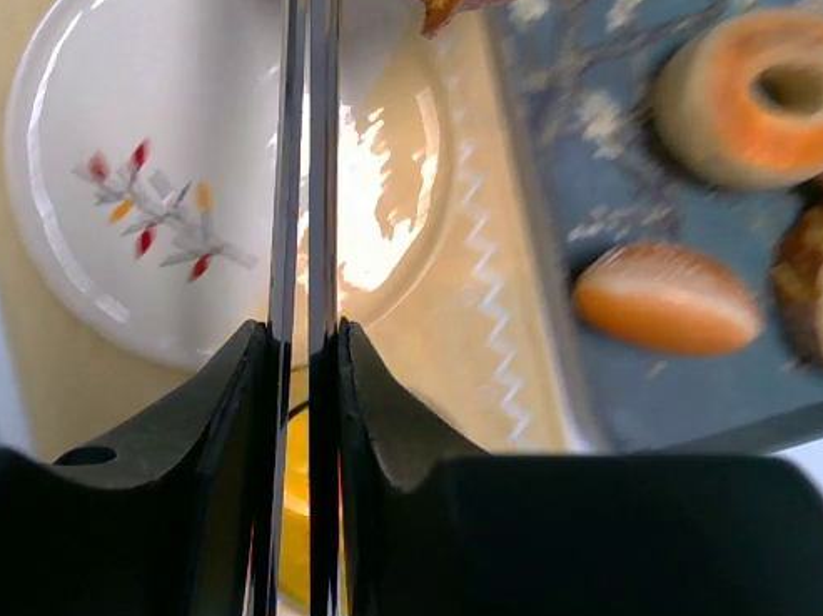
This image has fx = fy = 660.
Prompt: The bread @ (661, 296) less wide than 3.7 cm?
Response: No

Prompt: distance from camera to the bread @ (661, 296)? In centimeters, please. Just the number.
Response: 28

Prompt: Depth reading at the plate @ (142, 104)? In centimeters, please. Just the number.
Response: 30

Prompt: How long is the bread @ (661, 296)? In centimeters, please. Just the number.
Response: 8

